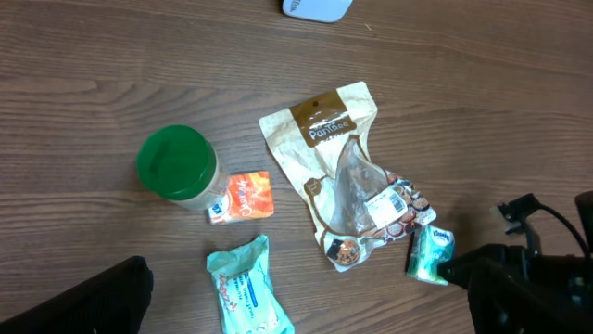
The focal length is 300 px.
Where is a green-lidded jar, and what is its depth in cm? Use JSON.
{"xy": [180, 168], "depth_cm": 26.5}
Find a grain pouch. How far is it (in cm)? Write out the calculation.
Position in the image: (369, 208)
Opposite edges: (307, 100), (385, 243)
Apparent span = √((385 - 307)² + (243 - 100)²) = 163 px
True span ≈ 21.3 cm
Depth = focal length × true span / apparent span = 300 × 21.3 / 163 = 39.2 cm
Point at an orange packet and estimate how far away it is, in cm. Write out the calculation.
Position in the image: (246, 204)
Opposite edges: (236, 176), (242, 220)
Apparent span = √((242 - 236)² + (220 - 176)²) = 44 px
True span ≈ 5.1 cm
Depth = focal length × true span / apparent span = 300 × 5.1 / 44 = 34.8 cm
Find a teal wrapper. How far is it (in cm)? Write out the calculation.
Position in the image: (252, 312)
Opposite edges: (219, 301), (271, 285)
Apparent span = √((271 - 219)² + (301 - 285)²) = 54 px
True span ≈ 5.9 cm
Depth = focal length × true span / apparent span = 300 × 5.9 / 54 = 32.8 cm
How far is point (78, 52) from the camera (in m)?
0.330
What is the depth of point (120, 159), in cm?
33.2
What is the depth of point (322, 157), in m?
0.401
